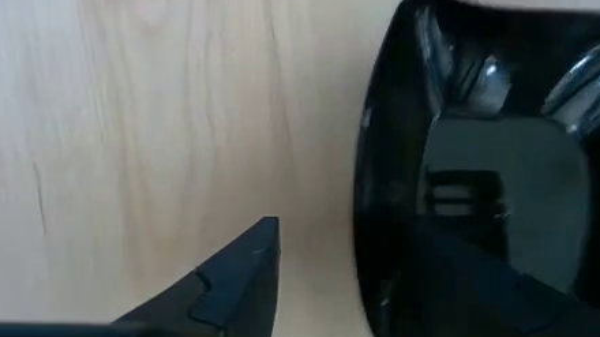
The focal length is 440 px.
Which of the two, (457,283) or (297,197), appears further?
(297,197)

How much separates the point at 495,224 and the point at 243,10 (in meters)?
0.08

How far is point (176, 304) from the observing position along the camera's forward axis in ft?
0.21

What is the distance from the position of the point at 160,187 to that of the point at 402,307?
6.4cm

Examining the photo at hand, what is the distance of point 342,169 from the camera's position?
0.11 metres

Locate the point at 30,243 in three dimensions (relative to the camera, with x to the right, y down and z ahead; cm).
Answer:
(-6.8, 1.9, 10.9)

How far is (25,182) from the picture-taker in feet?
0.35

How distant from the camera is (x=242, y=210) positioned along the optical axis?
0.11 meters

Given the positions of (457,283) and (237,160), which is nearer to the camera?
(457,283)

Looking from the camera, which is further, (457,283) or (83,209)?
(83,209)

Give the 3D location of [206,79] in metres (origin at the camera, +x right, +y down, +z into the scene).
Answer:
(-0.023, -0.022, 0.109)

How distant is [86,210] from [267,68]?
0.06 metres

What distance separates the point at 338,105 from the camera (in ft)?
0.37

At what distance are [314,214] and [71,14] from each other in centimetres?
7.8

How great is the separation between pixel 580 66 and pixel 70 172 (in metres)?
0.12

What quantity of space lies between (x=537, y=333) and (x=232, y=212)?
7.4cm

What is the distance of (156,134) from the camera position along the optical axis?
10.9cm

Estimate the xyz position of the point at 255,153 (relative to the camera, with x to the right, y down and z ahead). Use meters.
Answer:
(-0.011, -0.004, 0.111)

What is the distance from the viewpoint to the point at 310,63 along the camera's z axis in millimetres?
110

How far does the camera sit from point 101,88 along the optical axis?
0.11 meters

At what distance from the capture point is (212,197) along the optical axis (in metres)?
0.11
